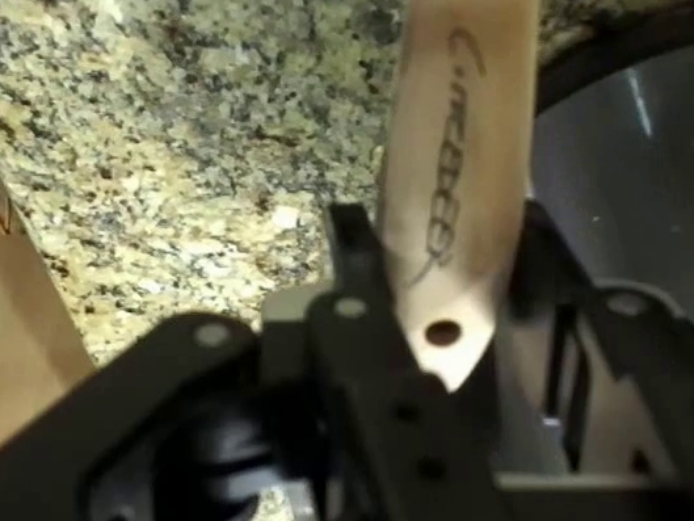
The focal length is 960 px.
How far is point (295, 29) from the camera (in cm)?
37.3
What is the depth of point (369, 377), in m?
0.105
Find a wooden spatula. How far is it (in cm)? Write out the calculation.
Pixel: (455, 152)
Edges: (402, 35), (535, 51)
Size in pixels = sqrt((535 - 402)**2 + (51 - 35)**2) = 134 px
Actual size ~ 2.0 cm
Distance = focal length * actual size / size in pixels = 960 * 2.0 / 134 = 14.3 cm
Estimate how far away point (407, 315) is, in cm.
15.0
